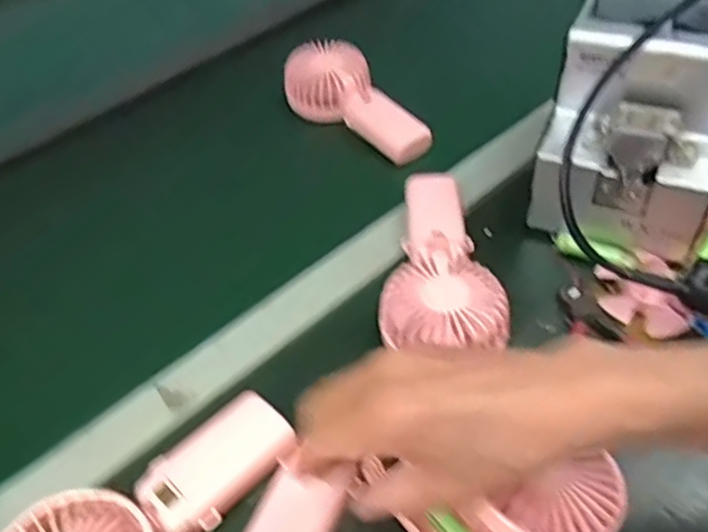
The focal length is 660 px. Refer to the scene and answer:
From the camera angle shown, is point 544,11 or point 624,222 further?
point 544,11

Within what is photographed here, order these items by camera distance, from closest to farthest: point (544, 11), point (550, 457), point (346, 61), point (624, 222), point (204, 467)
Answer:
1. point (550, 457)
2. point (204, 467)
3. point (624, 222)
4. point (346, 61)
5. point (544, 11)

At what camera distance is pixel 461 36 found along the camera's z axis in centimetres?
173.8

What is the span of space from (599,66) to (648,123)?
5.3cm

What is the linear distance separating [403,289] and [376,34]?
155.6 centimetres

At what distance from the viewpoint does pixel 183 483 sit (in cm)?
38.4

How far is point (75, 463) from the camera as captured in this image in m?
0.425

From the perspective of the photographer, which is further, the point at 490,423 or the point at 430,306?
the point at 430,306

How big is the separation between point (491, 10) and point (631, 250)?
4.256 feet

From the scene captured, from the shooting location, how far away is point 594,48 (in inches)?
18.33

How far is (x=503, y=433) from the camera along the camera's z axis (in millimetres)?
272

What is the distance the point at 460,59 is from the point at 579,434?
5.380 ft

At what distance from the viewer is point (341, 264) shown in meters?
0.526

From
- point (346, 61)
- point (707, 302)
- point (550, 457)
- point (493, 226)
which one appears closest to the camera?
point (550, 457)

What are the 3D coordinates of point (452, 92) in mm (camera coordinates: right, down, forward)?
(278, -491, 1860)

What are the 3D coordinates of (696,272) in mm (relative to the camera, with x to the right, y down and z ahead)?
(228, 4, 438)

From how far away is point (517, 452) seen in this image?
271 millimetres

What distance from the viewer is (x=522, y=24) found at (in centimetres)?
160.1

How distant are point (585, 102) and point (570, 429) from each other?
0.942 ft

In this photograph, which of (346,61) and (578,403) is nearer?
(578,403)

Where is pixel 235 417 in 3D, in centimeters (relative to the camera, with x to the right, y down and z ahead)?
(-7.4, 9.5, 41.4)

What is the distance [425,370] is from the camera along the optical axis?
286 mm

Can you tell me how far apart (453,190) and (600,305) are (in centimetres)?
14.4
